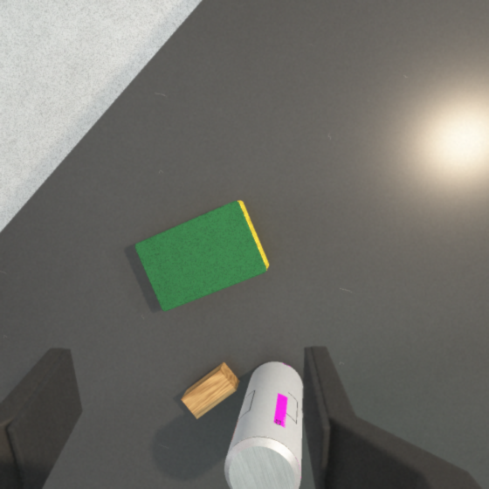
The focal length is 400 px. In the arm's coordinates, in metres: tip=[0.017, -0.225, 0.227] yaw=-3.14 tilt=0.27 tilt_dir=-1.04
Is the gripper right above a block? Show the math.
Block: pixel (210, 390)
Where the gripper would land: (270, 251)
Error right in the image ~ -0.057 m
Error up in the image ~ -0.135 m
Image right, in the arm's axes = (cos(yaw), sin(yaw)) = (cos(-3.14), sin(-3.14)) = (-1.000, -0.002)
Image up, in the arm's axes = (-sin(yaw), cos(yaw)) = (0.002, -1.000)
Move = error right * image right + error up * image up = -0.057 * (-1.000, -0.002) + (-0.135) * (0.002, -1.000) = (0.057, 0.135) m
Goal = tip + move = (0.017, -0.225) + (0.057, 0.135) = (0.074, -0.090) m
Distance to move = sqrt(0.057**2 + 0.135**2) = 0.147 m
Lined up (within 0.02 m)? 0.147 >= 0.02, so no
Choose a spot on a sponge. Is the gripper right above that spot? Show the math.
Sponge: pixel (203, 256)
Where the gripper would land: (270, 251)
Error right in the image ~ -0.060 m
Error up in the image ~ -0.001 m
Image right, in the arm's axes = (cos(yaw), sin(yaw)) = (cos(-3.14), sin(-3.14)) = (-1.000, -0.002)
Image up, in the arm's axes = (-sin(yaw), cos(yaw)) = (0.002, -1.000)
Move = error right * image right + error up * image up = -0.060 * (-1.000, -0.002) + (-0.001) * (0.002, -1.000) = (0.060, 0.001) m
Goal = tip + move = (0.017, -0.225) + (0.060, 0.001) = (0.077, -0.224) m
Distance to move = sqrt(0.060**2 + 0.001**2) = 0.060 m
Lined up (within 0.02 m)? 0.060 >= 0.02, so no
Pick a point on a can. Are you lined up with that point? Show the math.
Can: pixel (268, 431)
Where the gripper would land: (270, 251)
Error right in the image ~ 0.009 m
Error up in the image ~ -0.109 m
Image right, in the arm's axes = (cos(yaw), sin(yaw)) = (cos(-3.14), sin(-3.14)) = (-1.000, -0.002)
Image up, in the arm's axes = (-sin(yaw), cos(yaw)) = (0.002, -1.000)
Move = error right * image right + error up * image up = 0.009 * (-1.000, -0.002) + (-0.109) * (0.002, -1.000) = (-0.009, 0.109) m
Goal = tip + move = (0.017, -0.225) + (-0.009, 0.109) = (0.008, -0.116) m
Distance to move = sqrt((-0.009)**2 + 0.109**2) = 0.109 m
Lined up (within 0.02 m)? 0.109 >= 0.02, so no
